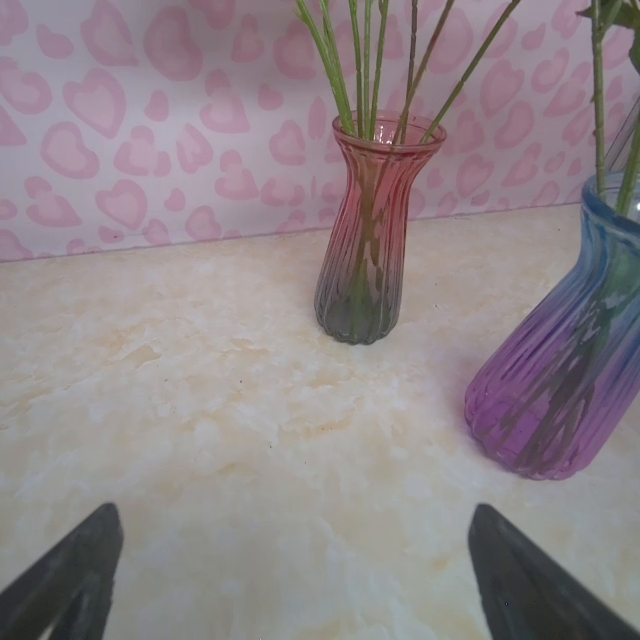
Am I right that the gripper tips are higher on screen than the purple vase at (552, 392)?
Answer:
No.
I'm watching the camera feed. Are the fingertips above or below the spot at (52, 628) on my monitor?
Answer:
Above.
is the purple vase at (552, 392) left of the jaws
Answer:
No.
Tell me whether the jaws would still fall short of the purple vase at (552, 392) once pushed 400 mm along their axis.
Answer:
No.
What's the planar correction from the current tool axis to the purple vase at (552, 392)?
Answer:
Right 197 mm; down 77 mm.
